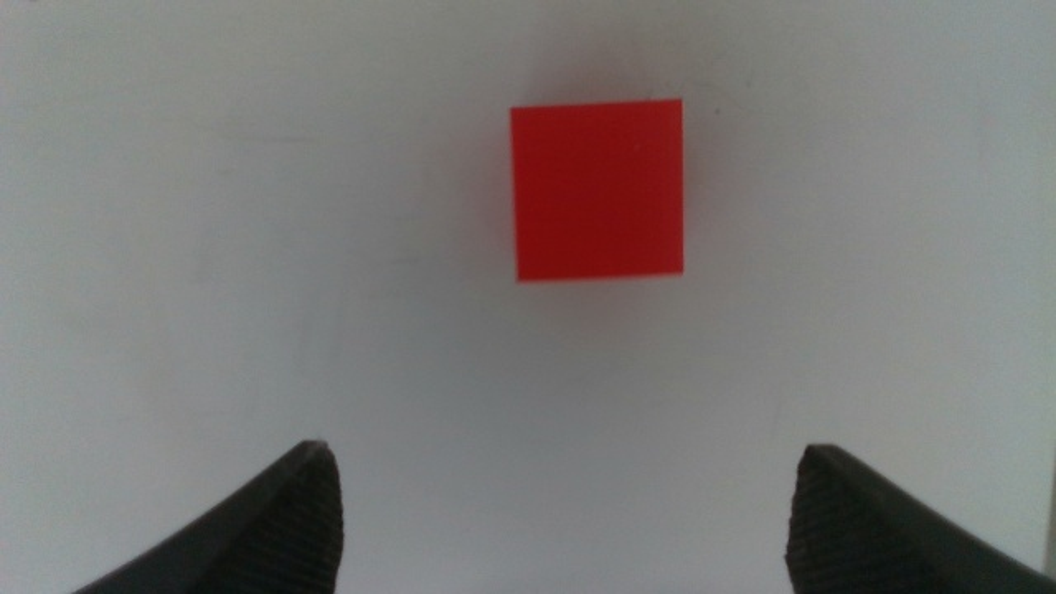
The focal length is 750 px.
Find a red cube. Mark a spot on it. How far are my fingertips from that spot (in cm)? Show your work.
Where the fingertips would meet: pixel (570, 494), depth ≈ 11.9 cm
Red cube: pixel (598, 190), depth ≈ 20.9 cm
Forward = object depth - fingertip depth = 20.9 - 11.9 = 9.0 cm
Right of the fingertips ≈ 1.3 cm
Down from the fingertips ≈ -6.1 cm
Total distance = sqrt(forward^2 + right^2 + down^2) = sqrt(9.0^2 + 1.3^2 + (-6.1)^2) = 10.9 cm
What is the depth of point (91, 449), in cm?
27.2
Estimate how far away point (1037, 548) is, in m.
0.280
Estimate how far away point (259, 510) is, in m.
0.091
